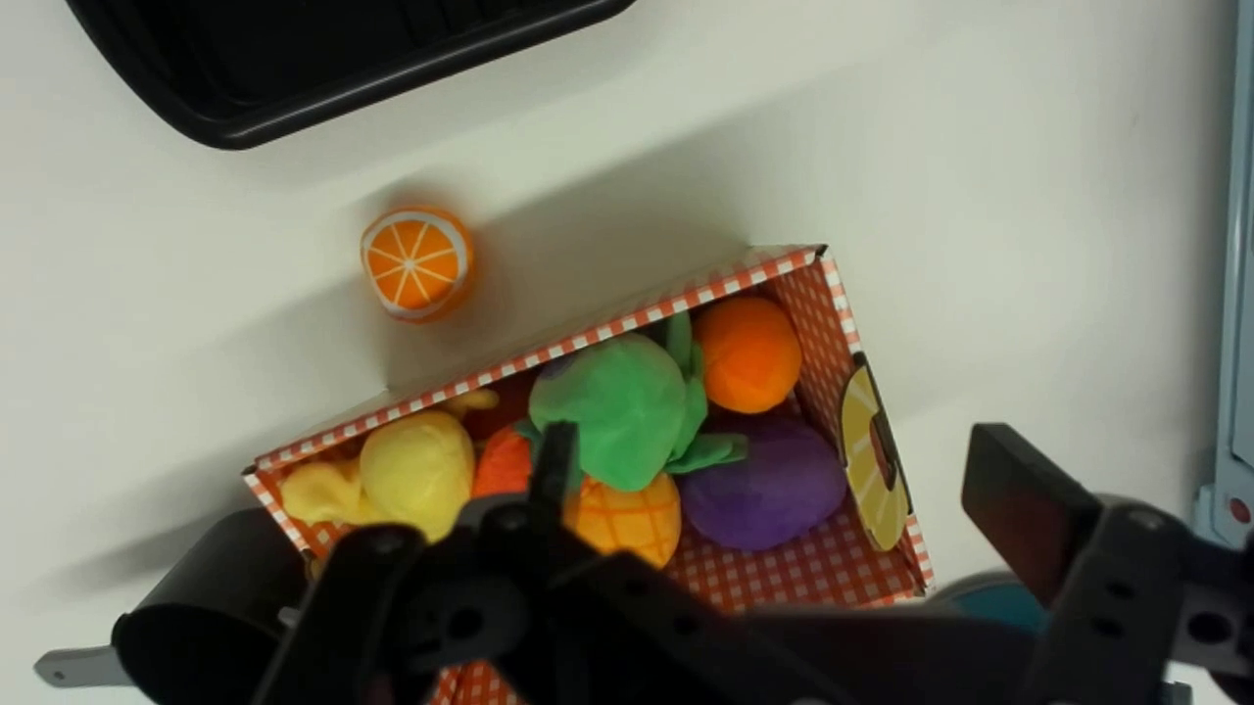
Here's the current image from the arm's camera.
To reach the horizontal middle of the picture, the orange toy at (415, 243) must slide right.
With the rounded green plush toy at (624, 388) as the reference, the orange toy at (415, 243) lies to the left in the picture.
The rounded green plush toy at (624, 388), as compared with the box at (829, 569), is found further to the left in the image.
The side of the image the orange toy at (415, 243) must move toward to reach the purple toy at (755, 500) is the right.
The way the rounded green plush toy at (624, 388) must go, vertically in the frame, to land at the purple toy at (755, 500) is down.
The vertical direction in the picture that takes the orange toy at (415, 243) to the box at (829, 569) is down.
